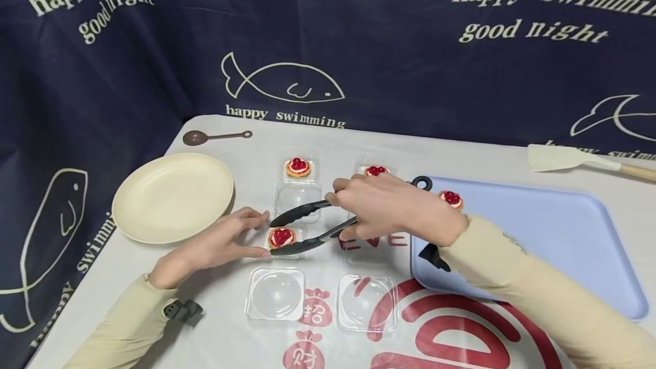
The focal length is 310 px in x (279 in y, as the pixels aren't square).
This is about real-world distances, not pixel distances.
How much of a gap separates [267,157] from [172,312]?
1.099 feet

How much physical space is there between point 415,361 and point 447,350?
0.04 meters

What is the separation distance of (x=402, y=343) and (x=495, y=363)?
0.370 ft

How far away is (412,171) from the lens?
564mm

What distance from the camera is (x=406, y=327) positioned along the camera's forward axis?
40.3cm

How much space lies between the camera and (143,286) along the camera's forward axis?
32.6 centimetres

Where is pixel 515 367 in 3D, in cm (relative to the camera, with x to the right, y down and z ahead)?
(22.8, 24.7, 38.1)

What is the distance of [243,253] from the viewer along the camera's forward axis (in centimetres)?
41.1

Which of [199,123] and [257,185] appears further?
[199,123]

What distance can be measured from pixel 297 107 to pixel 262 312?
0.41 metres

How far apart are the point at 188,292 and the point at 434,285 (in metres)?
0.34

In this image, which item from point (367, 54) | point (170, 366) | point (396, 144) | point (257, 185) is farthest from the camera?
point (396, 144)

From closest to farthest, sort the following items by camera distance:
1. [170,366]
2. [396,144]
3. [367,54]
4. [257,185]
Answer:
1. [170,366]
2. [367,54]
3. [257,185]
4. [396,144]

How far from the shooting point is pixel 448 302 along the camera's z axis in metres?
0.42

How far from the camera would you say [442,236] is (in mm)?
286

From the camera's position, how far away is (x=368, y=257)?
0.47m

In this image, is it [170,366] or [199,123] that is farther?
[199,123]

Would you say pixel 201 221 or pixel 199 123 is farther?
pixel 199 123

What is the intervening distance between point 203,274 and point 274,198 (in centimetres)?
17.2

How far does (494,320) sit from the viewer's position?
40.9 cm

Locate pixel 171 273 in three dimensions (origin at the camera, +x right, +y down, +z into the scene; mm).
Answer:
(-177, 111, 337)

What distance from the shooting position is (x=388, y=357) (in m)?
0.38

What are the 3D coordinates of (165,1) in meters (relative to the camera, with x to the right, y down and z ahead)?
(-0.246, -0.308, 0.454)
